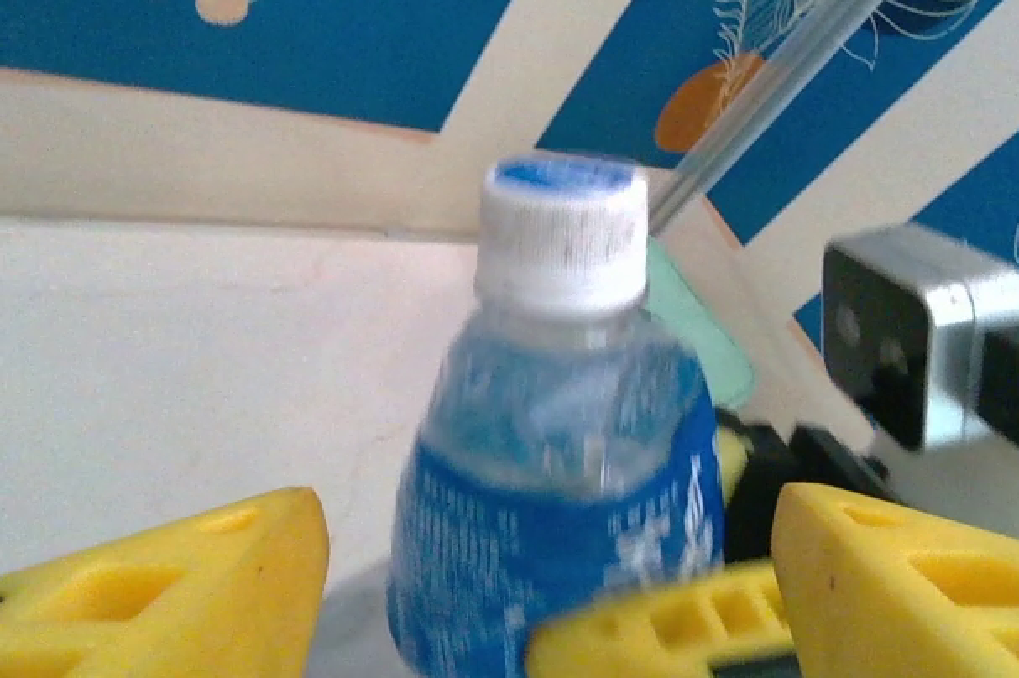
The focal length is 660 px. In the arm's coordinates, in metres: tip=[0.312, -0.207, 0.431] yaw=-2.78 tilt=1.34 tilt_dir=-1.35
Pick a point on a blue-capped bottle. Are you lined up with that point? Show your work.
Blue-capped bottle: at (561, 480)
Going straight down, the gripper lands: below the image
Error right in the image: about 0.010 m
Error up in the image: about 0.015 m
Image right, in the arm's axes = (cos(yaw), sin(yaw)) = (cos(-2.78), sin(-2.78)) = (-0.935, -0.354)
Image up, in the arm's axes = (-sin(yaw), cos(yaw)) = (0.354, -0.935)
Move = error right * image right + error up * image up = 0.010 * (-0.935, -0.354) + 0.015 * (0.354, -0.935) = (-0.004, -0.018) m
New position = tip + move = (0.312, -0.207) + (-0.004, -0.018) = (0.308, -0.225) m
Length of the move = sqrt((-0.004)^2 + (-0.018)^2) = 0.018 m
Lined up (within 0.02 m)? 0.018 < 0.02, so yes
